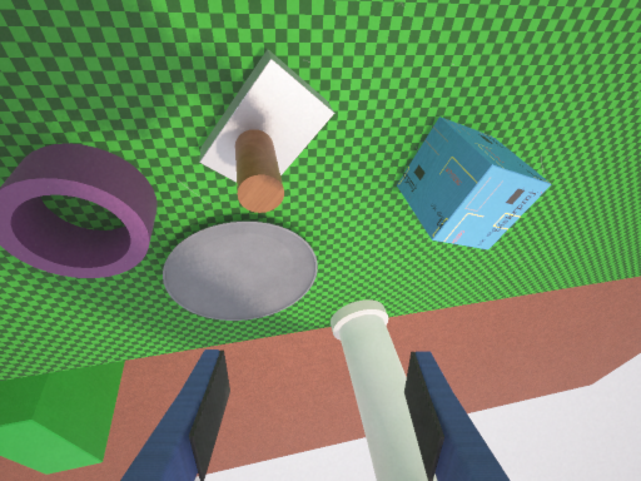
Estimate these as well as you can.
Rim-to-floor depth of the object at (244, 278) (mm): 13
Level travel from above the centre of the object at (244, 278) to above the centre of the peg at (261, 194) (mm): 170
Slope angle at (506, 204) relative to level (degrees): 0
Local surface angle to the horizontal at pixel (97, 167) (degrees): 90
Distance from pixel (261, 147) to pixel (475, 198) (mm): 173
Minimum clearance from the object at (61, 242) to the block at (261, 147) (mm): 56
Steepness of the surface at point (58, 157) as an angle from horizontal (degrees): 90
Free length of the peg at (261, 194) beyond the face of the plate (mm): 63
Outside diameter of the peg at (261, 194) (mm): 31
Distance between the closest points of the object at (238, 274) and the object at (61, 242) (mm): 28
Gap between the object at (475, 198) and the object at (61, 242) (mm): 237
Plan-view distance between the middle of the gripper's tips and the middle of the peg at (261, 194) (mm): 16
